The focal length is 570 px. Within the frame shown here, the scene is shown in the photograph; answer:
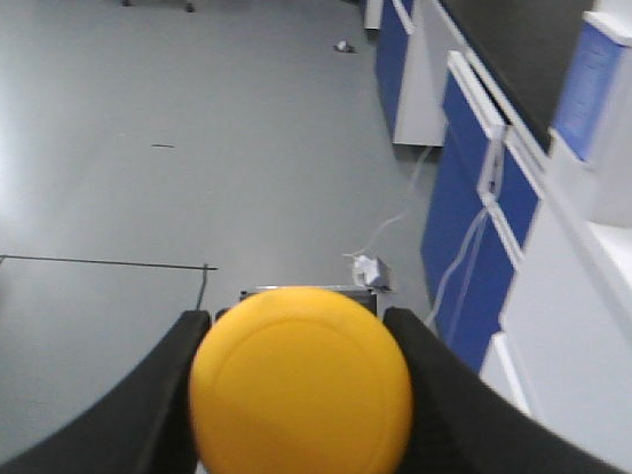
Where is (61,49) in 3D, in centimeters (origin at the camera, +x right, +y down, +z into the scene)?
(-139.0, -102.3, 302.8)

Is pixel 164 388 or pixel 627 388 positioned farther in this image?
pixel 627 388

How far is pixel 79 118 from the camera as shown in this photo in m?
2.411

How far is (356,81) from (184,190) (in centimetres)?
132.5

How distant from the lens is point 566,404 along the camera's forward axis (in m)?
0.540

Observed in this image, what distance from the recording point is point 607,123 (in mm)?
467

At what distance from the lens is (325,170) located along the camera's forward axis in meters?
2.222

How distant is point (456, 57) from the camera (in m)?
1.341

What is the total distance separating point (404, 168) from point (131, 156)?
1.084 meters

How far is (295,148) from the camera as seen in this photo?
7.693 ft

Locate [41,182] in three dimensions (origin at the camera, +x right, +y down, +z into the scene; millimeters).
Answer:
(-984, -196, 2008)

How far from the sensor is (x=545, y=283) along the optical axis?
0.593 meters

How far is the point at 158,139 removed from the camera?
2.320 metres

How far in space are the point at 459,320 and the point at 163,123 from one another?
1.639 meters

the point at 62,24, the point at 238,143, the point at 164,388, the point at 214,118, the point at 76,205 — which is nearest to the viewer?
the point at 164,388

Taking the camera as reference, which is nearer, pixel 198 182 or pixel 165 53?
pixel 198 182

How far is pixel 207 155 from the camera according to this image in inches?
88.52

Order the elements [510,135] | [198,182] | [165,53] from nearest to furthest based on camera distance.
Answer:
[510,135], [198,182], [165,53]

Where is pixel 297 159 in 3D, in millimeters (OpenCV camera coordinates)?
(-76, -312, 2268)

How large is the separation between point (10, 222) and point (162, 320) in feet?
2.283

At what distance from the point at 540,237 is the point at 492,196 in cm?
52.4

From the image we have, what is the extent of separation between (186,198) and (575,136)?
64.48 inches
